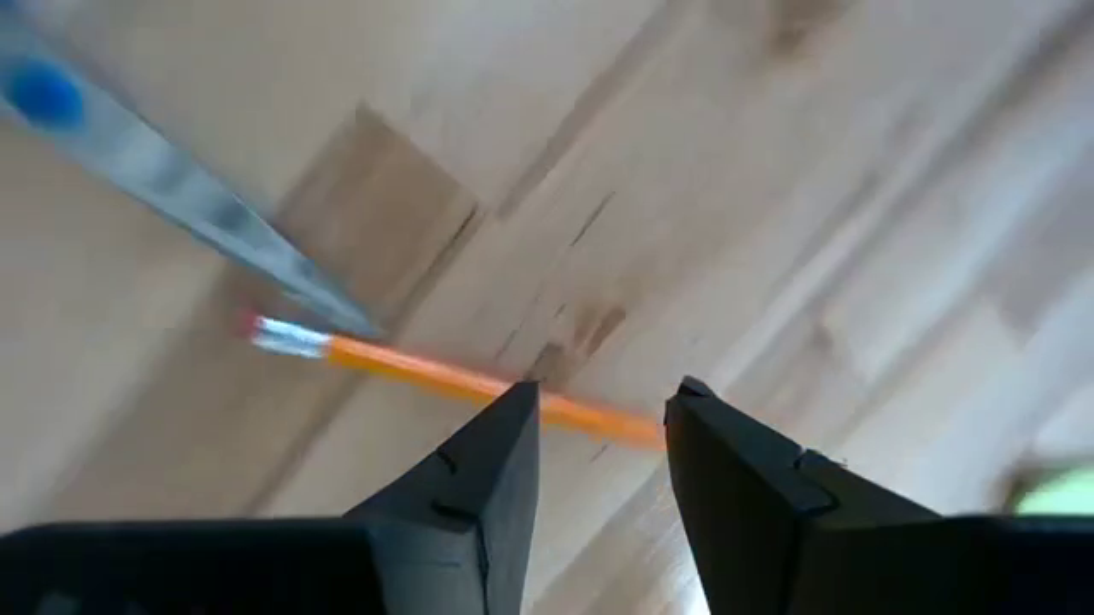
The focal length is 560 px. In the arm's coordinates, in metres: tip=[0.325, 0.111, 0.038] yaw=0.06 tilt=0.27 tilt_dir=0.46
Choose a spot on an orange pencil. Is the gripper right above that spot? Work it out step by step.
Orange pencil: at (402, 363)
Where the gripper would land: (555, 334)
Error right in the image ≈ -0.041 m
Error up in the image ≈ -0.005 m
Image right, in the arm's axes = (cos(yaw), sin(yaw)) = (cos(0.06), sin(0.06)) = (0.998, 0.060)
Image up, in the arm's axes = (-sin(yaw), cos(yaw)) = (-0.060, 0.998)
Move = error right * image right + error up * image up = -0.041 * (0.998, 0.060) + (-0.005) * (-0.060, 0.998) = (-0.041, -0.007) m
Target = tip + move = (0.325, 0.111) + (-0.041, -0.007) = (0.284, 0.104) m
Length of the move = sqrt((-0.041)^2 + (-0.007)^2) = 0.042 m
Lined up (within 0.02 m)? 0.042 >= 0.02, so no
